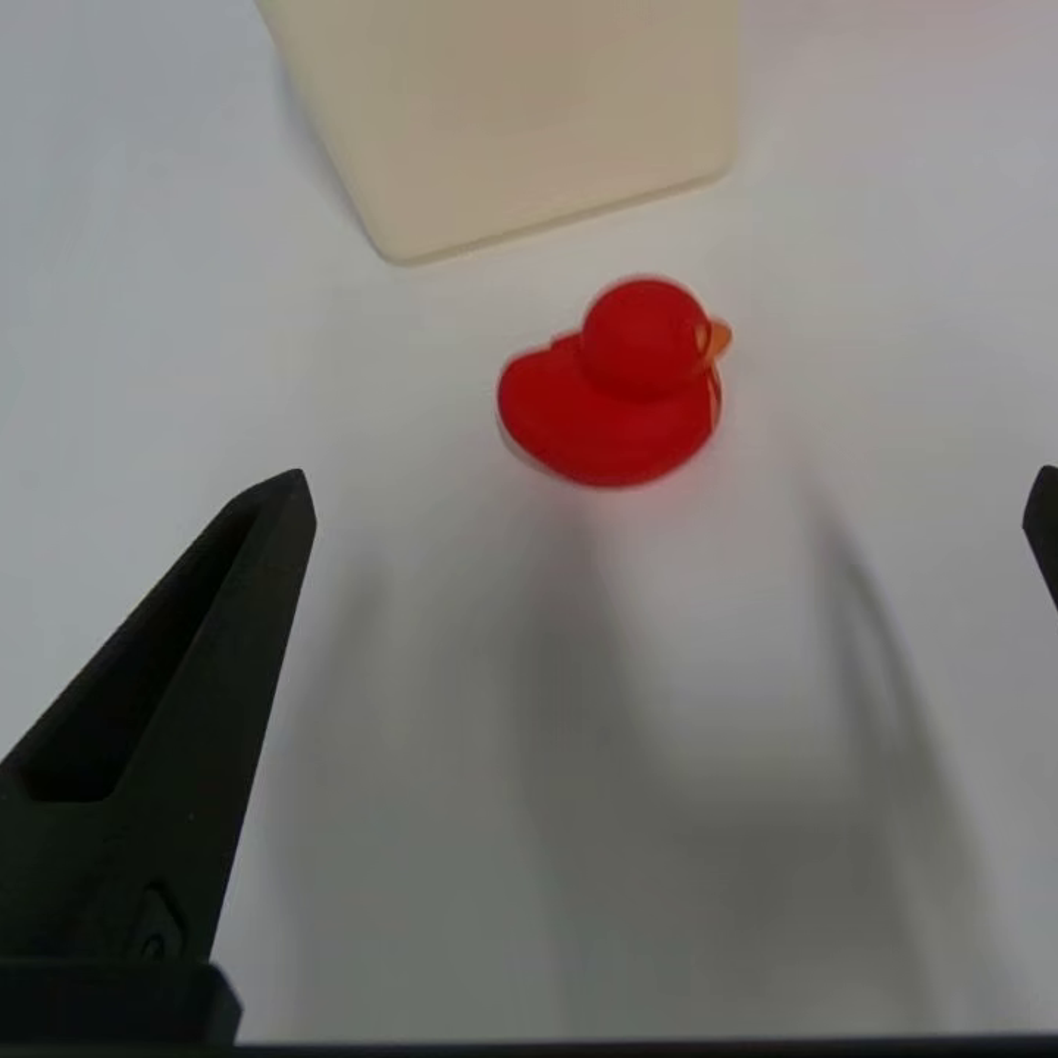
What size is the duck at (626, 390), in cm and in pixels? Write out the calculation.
Physical span: about 5.3 cm
Edge pixels: (533, 461), (719, 320)
Apparent span = sqrt((719 - 533)^2 + (461 - 320)^2) = 233 px
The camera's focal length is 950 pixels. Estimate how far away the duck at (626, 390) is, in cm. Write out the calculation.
Distance = focal length * physical span / apparent span = 950 * 5.3 / 233 = 21.6 cm
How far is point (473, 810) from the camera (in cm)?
19.1
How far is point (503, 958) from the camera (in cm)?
17.5
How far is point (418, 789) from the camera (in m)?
0.20
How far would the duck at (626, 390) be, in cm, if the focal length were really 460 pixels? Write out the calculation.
Distance = focal length * physical span / apparent span = 460 * 5.3 / 233 = 10.5 cm
